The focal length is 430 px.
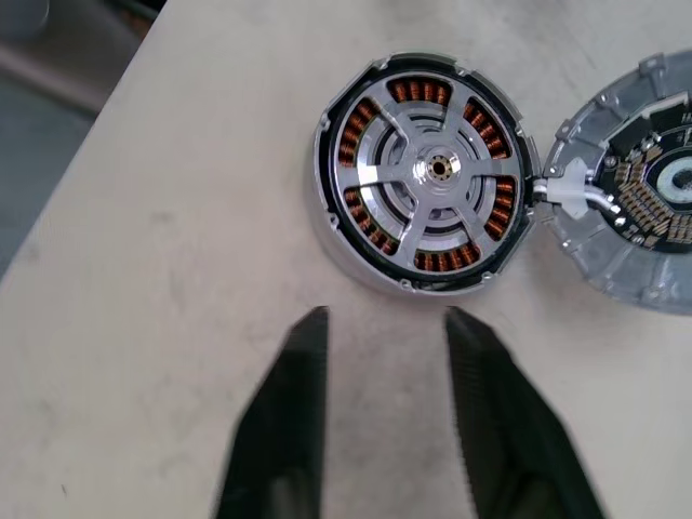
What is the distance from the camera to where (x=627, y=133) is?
0.466 ft

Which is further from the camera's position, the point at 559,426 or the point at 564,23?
the point at 564,23

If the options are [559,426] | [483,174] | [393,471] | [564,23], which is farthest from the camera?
[564,23]

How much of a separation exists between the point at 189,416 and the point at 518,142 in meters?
0.15

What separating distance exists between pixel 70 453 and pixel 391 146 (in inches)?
5.54

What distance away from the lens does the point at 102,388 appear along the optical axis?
0.428ft

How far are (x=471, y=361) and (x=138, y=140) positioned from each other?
0.417ft

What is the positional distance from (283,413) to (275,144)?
0.11 meters

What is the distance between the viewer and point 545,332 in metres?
0.16

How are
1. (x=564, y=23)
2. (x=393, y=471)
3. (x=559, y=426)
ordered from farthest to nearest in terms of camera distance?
(x=564, y=23)
(x=393, y=471)
(x=559, y=426)

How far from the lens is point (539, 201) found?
0.15 m

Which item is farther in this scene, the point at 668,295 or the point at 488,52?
the point at 488,52

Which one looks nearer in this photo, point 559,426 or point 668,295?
point 559,426

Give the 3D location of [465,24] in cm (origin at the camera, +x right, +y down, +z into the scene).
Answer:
(5.5, -10.4, 18.8)

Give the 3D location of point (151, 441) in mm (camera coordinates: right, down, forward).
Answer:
(-59, 57, 132)

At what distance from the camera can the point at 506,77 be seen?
18.8 centimetres

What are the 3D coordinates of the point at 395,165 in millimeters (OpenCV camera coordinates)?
(19, -33, 149)

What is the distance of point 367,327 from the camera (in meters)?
0.15

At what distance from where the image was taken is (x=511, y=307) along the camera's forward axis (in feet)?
0.54

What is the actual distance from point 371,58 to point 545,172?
8.1 cm

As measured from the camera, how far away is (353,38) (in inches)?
6.75

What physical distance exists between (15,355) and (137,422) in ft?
0.13

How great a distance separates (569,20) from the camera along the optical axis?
8.02 inches
